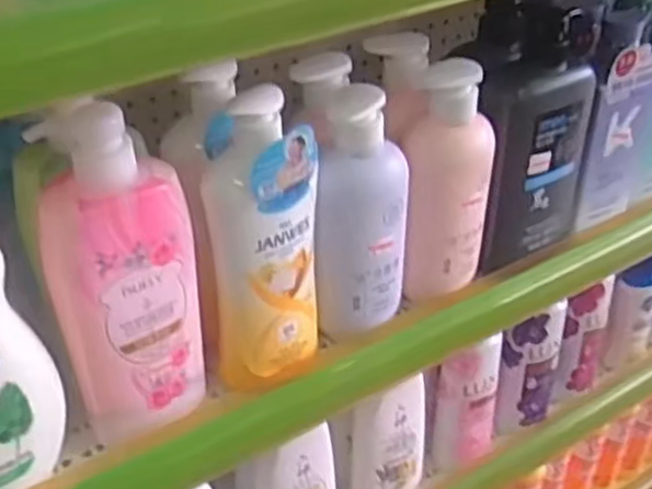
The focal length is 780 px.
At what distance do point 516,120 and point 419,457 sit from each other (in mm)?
365

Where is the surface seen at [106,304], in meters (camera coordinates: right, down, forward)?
(-0.134, 0.036, 0.470)

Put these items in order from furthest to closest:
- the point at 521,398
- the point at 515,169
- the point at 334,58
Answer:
the point at 521,398 > the point at 515,169 > the point at 334,58

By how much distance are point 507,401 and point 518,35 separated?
41.7 cm

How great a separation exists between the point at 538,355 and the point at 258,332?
0.41 meters

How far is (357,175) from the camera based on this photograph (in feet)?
1.79

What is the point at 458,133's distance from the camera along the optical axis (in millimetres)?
589

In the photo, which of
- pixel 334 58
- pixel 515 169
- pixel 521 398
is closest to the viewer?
pixel 334 58

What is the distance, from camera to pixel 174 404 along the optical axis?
549 millimetres

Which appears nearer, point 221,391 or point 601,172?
point 221,391

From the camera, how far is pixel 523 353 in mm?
839

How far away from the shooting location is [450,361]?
0.79 meters

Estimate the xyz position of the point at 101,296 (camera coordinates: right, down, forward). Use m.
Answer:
(-0.136, 0.031, 0.466)

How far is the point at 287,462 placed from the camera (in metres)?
0.68

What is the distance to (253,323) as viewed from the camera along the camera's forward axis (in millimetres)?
541

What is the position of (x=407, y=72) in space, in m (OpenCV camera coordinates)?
(0.062, -0.131, 0.593)

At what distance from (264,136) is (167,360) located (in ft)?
0.54

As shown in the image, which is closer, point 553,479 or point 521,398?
point 521,398

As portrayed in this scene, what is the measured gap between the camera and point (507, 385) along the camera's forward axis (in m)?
0.85

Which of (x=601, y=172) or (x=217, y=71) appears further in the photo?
(x=601, y=172)

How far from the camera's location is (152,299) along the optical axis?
489 millimetres

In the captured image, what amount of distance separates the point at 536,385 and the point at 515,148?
335mm

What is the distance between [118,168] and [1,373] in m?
0.14
